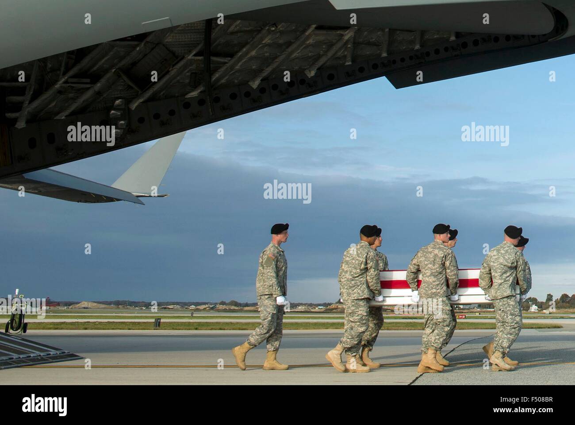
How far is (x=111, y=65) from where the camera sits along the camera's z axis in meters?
10.8

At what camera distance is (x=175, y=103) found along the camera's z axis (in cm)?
1147

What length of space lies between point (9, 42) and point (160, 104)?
15.6ft

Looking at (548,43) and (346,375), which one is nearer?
(346,375)

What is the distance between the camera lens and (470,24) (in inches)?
382

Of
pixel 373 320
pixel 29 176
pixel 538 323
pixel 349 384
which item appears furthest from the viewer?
pixel 538 323

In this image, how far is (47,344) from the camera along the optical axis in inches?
635

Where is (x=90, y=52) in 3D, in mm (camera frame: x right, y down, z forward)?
(-3333, -2697, 10250)

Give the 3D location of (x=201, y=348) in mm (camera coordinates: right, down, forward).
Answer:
(-2023, 3215, 14320)

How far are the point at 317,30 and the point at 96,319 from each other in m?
34.8

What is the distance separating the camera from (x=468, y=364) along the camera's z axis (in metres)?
9.58

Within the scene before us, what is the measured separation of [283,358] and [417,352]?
9.50 ft

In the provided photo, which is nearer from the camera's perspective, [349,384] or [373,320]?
[349,384]

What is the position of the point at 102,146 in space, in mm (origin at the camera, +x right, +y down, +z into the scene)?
(-3526, -1263, 11570)

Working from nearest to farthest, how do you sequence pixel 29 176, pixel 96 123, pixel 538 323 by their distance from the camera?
pixel 96 123, pixel 29 176, pixel 538 323

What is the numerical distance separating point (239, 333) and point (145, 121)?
1262 centimetres

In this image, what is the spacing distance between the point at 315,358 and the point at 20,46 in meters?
7.37

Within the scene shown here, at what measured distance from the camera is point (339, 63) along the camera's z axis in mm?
11422

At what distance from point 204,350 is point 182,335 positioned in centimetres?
809

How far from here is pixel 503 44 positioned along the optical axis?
36.0 ft

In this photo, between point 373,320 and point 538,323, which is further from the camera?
point 538,323

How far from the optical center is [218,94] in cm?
1138
